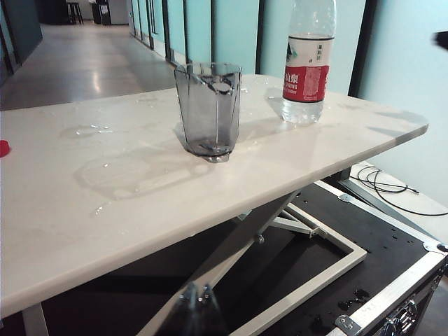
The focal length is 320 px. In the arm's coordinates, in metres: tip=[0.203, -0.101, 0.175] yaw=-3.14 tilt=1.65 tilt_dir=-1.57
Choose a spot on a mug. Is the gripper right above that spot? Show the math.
Mug: at (208, 108)
Spot straight below the gripper: below the picture
Gap right in the picture ≈ -0.018 m
Gap up in the picture ≈ 0.279 m
Picture right, in the arm's axes = (cos(yaw), sin(yaw)) = (cos(-3.14), sin(-3.14)) = (-1.000, -0.002)
Picture up, in the arm's axes = (-sin(yaw), cos(yaw)) = (0.002, -1.000)
Move = gap right × picture right + gap up × picture up = -0.018 × (-1.000, -0.002) + 0.279 × (0.002, -1.000) = (0.019, -0.279) m
Goal = tip + move = (0.203, -0.101) + (0.019, -0.279) = (0.222, -0.380) m
Distance to move = √(0.019² + (-0.279)²) = 0.280 m
Lined up (within 0.02 m)? 0.280 ≥ 0.02, so no
